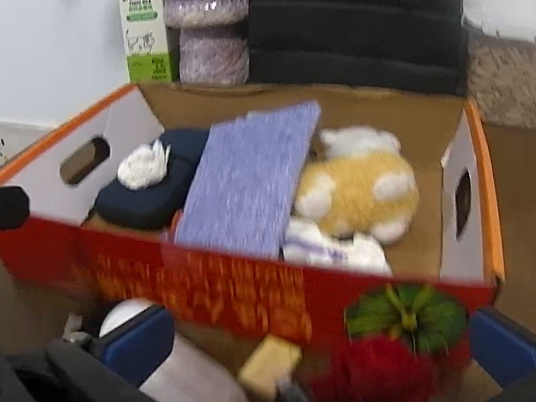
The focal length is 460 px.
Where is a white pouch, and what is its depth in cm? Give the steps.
Position in the image: (341, 250)
Endpoints: (285, 239), (386, 259)
Span in pixels = sqrt((386 - 285)^2 + (259 - 239)^2) = 103 px
Physical span ≈ 6.3 cm
Distance = focal length * physical span / span in pixels = 460 * 6.3 / 103 = 28.1 cm
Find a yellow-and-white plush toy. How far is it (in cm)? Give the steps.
Position in the image: (359, 186)
Endpoints: (301, 174), (419, 194)
Span in pixels = sqrt((419 - 301)^2 + (194 - 174)^2) = 120 px
Physical span ≈ 7.8 cm
Distance = focal length * physical span / span in pixels = 460 * 7.8 / 120 = 29.9 cm
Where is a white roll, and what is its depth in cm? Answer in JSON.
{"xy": [195, 385], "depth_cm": 17.2}
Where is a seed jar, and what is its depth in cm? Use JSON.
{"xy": [509, 73], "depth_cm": 46.5}
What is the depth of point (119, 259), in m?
0.229
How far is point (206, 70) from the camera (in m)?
0.585
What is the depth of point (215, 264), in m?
0.213
